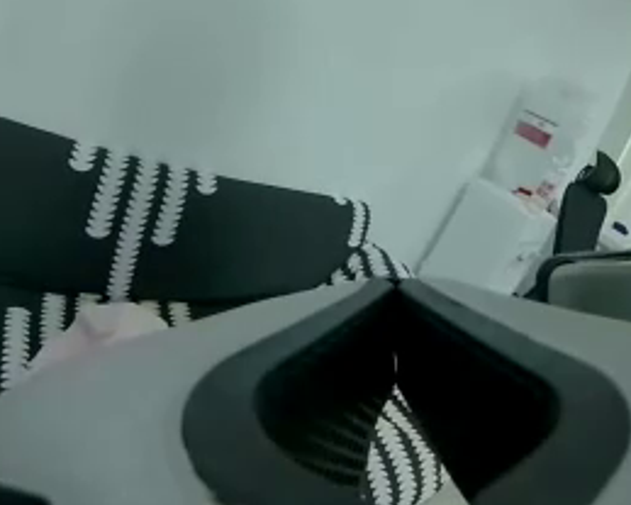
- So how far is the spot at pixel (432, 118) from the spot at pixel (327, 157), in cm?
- About 38.7 centimeters, straight-line.
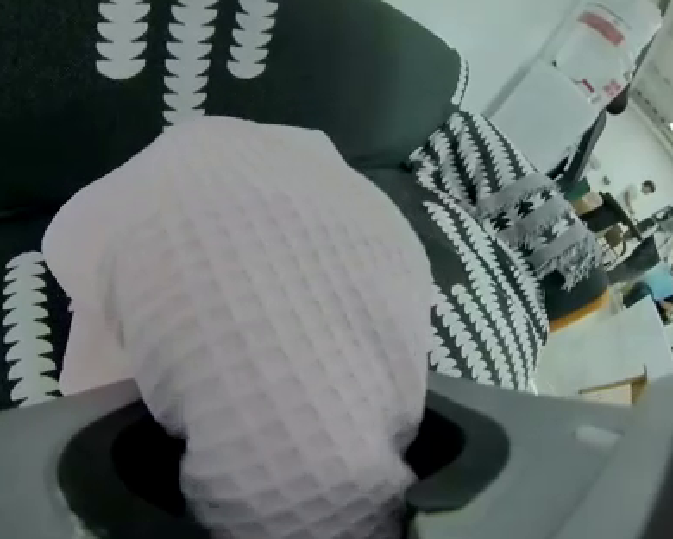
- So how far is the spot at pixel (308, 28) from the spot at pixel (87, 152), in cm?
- About 30.1 centimeters, straight-line.
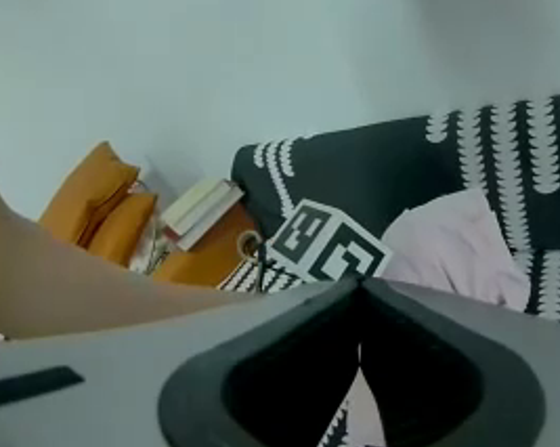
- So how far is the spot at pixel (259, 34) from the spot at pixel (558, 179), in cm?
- About 71.2 centimeters, straight-line.
